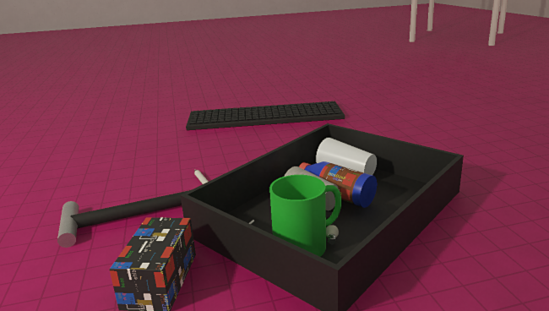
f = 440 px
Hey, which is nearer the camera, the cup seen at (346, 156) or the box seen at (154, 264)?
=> the box
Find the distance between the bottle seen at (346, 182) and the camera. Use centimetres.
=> around 76.6 cm
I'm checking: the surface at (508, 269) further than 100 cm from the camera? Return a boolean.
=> false
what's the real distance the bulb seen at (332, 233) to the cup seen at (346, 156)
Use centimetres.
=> around 21.4 cm
